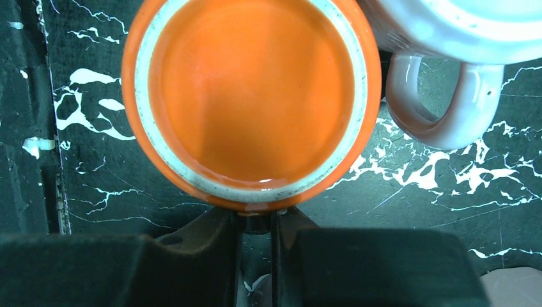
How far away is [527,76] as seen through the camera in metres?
0.165

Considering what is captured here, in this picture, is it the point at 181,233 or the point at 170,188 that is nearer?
the point at 181,233

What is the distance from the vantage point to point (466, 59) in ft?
0.278

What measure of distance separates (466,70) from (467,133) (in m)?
0.024

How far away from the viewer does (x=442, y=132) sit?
109 mm

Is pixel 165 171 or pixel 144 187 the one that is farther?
pixel 144 187

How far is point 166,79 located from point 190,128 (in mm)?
18

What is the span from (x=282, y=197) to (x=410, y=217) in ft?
0.450

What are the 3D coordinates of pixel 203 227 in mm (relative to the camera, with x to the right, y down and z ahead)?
(-21, 22, 85)

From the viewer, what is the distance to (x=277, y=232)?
81mm

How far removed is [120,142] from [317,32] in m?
0.143

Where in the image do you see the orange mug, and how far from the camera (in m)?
[252, 96], 0.096 m

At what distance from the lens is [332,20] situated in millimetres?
85

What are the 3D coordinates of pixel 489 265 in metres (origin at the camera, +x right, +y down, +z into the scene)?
(0.168, 0.084, 0.211)

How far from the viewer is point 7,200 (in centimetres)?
18.9

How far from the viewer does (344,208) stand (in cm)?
19.2

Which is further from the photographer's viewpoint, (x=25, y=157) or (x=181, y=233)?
(x=25, y=157)

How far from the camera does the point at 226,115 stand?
3.83 inches
